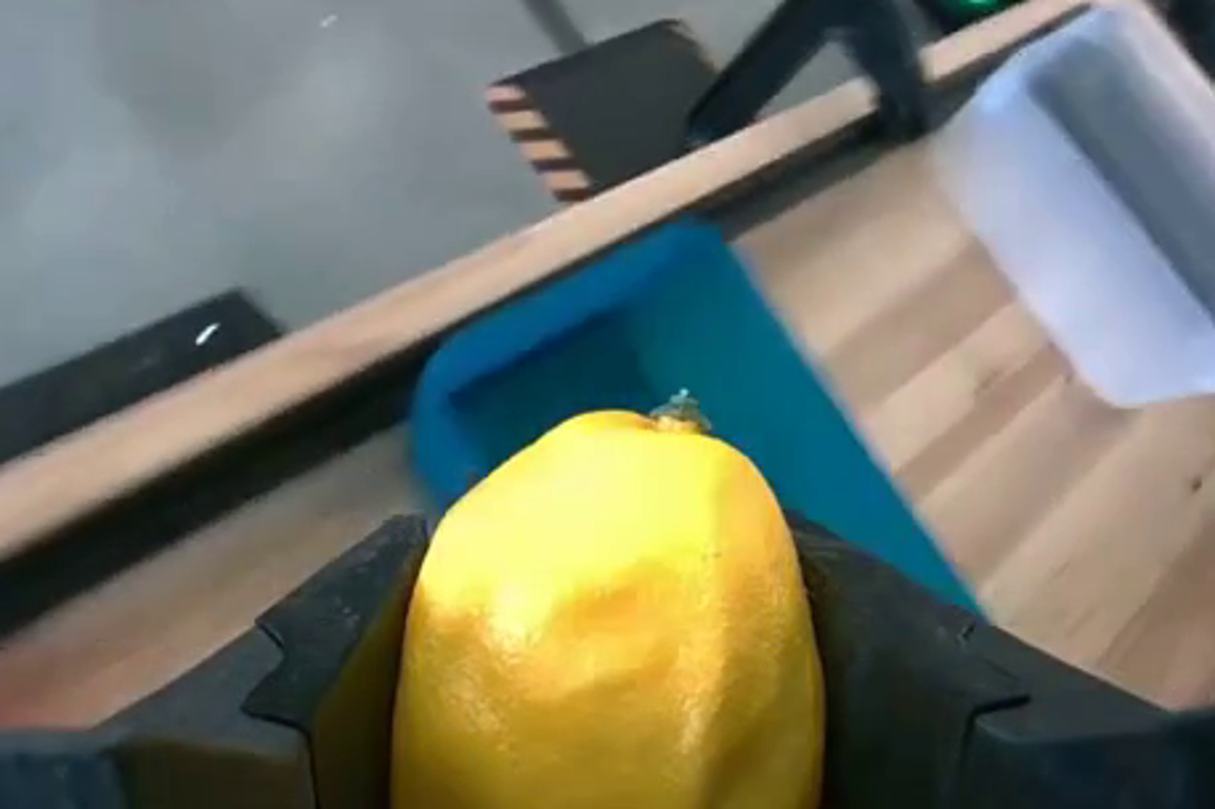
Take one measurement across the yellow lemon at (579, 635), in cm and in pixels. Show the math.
Actual size ~ 3.9 cm
Edge pixels: (404, 635), (813, 635)
Size in pixels = 813 - 404 = 409 px
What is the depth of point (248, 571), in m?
0.27
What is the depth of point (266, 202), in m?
1.12
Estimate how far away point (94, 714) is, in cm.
24.3
